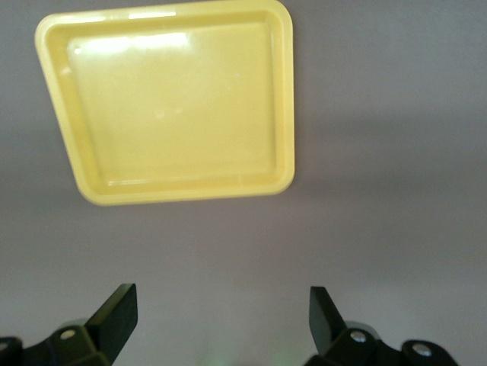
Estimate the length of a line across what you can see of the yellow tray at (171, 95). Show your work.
Real span ≈ 33.7 cm
Edges: (54, 110), (292, 94)
Span in the image = sqrt((292 - 54)^2 + (110 - 94)^2) = 239 px
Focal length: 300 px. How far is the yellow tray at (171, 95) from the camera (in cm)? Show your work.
Depth = focal length * real span / span in the image = 300 * 33.7 / 239 = 42.3 cm
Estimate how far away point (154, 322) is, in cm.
59.2
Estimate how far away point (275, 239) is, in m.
0.524
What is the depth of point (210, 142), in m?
0.461
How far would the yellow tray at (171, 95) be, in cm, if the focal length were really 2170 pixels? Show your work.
Depth = focal length * real span / span in the image = 2170 * 33.7 / 239 = 306.0 cm
